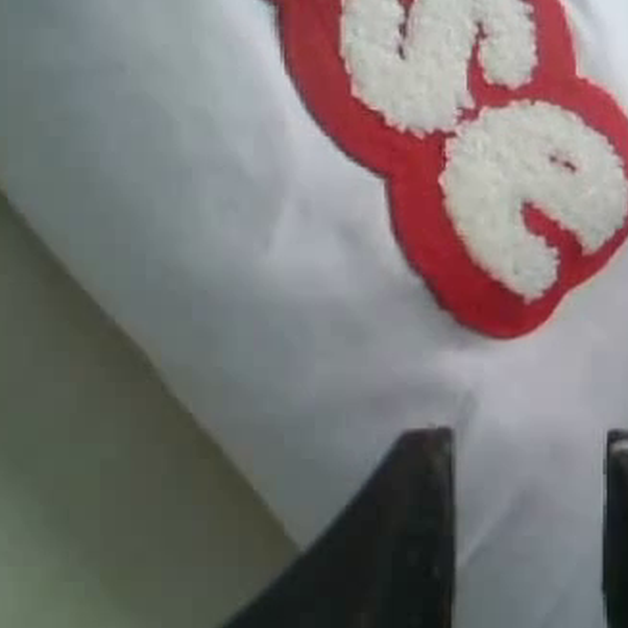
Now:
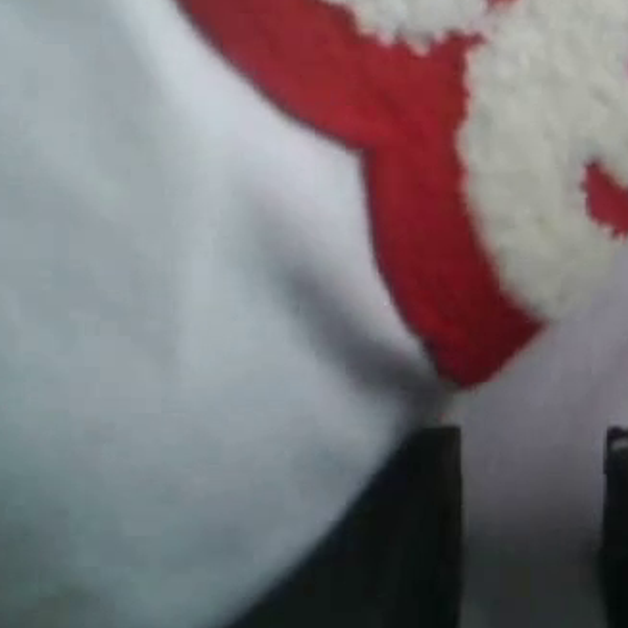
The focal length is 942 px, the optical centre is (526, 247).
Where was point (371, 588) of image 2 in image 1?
on the gripper
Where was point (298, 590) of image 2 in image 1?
on the gripper
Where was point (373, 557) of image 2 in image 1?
on the gripper
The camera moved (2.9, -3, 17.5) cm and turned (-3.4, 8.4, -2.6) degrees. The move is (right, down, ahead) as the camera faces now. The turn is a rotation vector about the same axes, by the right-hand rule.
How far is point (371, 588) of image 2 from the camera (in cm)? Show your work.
Same point in image 1: it moves with the camera, so can't triangulate
Depth ≈ 8.0 cm
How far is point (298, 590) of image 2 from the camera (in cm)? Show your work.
Same point in image 1: it moves with the camera, so can't triangulate
Depth ≈ 7.9 cm
